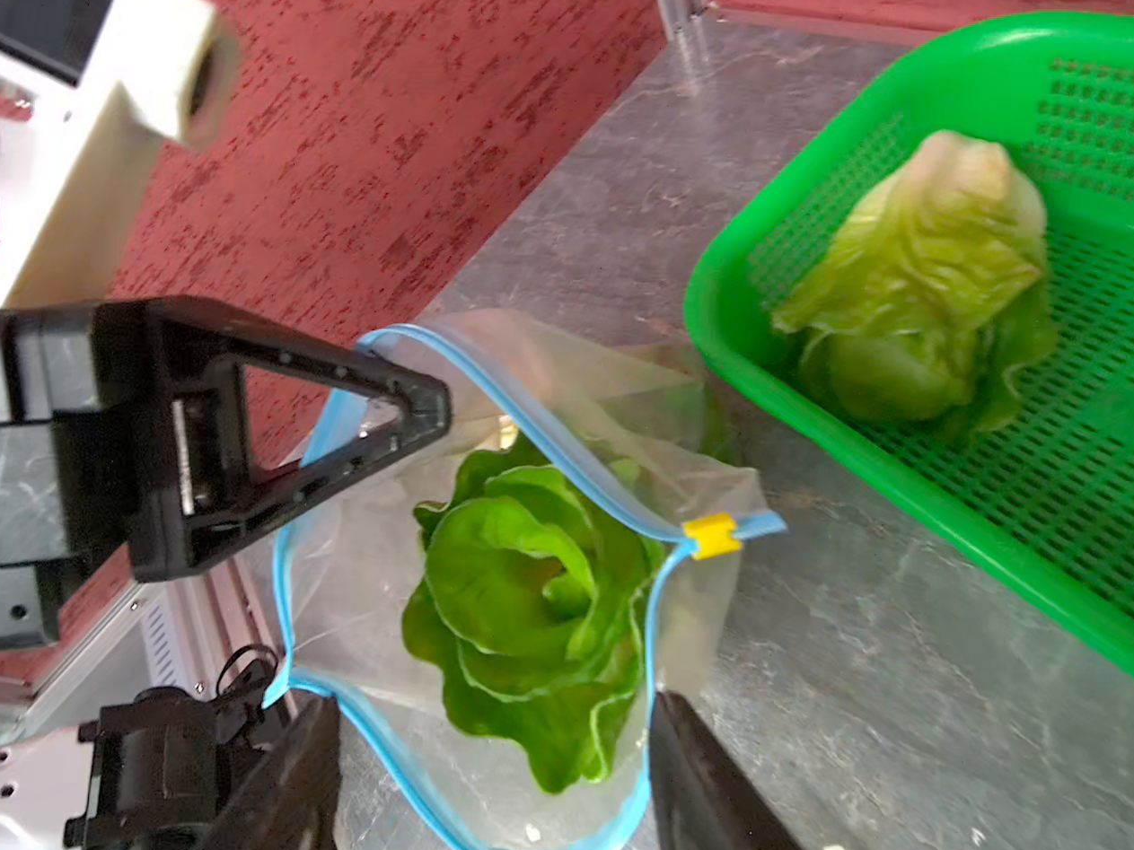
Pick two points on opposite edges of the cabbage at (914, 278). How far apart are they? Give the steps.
Physical size ≈ 12.6 cm
Edge pixels: (844, 223), (1027, 366)
Apparent size = √((1027 - 844)² + (366 - 223)²) = 232 px
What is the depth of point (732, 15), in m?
0.63
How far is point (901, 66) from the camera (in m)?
0.37
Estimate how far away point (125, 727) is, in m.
0.35
